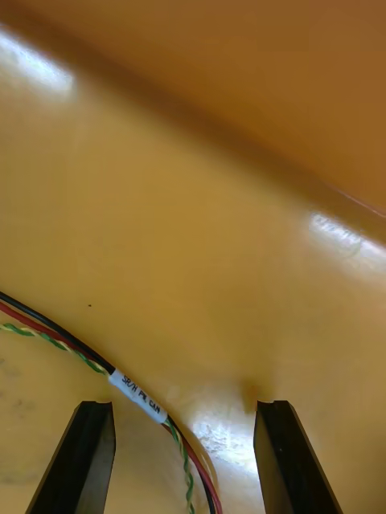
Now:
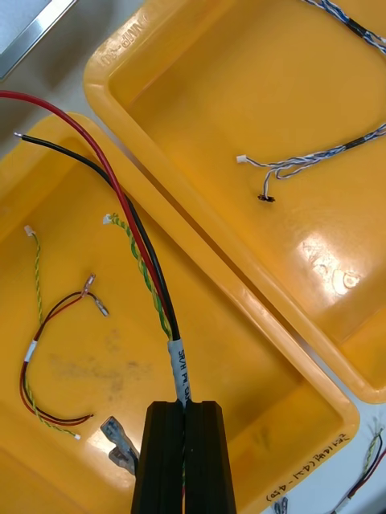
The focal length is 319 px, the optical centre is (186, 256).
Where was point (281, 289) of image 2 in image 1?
out of view
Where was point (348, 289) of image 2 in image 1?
out of view
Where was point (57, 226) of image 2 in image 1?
out of view
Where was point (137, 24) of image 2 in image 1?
out of view
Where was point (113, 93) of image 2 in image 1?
out of view
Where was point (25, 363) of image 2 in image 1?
out of view
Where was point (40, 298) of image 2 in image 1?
out of view
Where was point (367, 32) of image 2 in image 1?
out of view
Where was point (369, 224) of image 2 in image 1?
out of view
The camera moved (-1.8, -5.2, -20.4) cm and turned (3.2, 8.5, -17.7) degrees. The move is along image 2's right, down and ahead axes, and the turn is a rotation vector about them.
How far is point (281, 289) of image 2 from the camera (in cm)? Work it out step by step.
Same point in image 1: out of view, so can't triangulate
Estimated depth ≈ 23.2 cm
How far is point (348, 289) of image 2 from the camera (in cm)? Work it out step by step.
Same point in image 1: out of view, so can't triangulate
Estimated depth ≈ 31.1 cm
